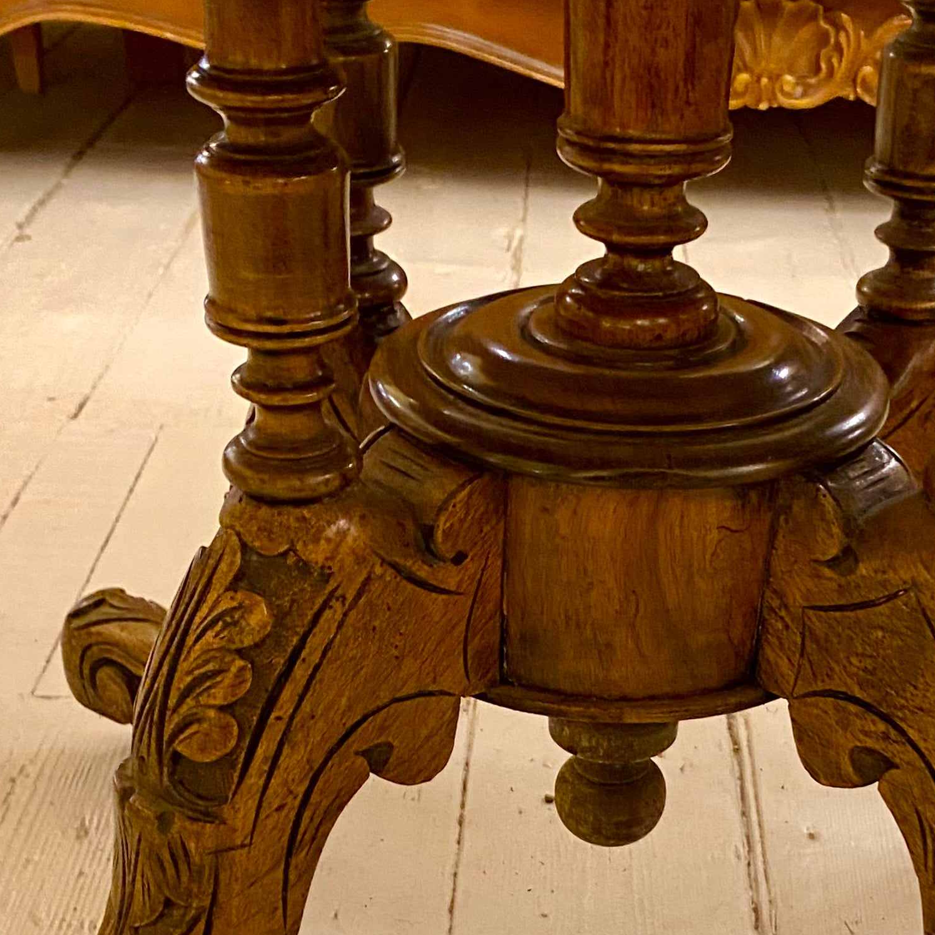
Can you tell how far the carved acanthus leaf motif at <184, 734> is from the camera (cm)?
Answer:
Maybe 102.7 cm.
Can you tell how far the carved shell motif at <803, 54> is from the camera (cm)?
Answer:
Maybe 228.9 cm.
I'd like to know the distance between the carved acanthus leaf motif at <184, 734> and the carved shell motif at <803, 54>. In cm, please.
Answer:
approx 142.1 cm
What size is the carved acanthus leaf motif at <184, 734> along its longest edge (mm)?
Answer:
Probably 143 mm.
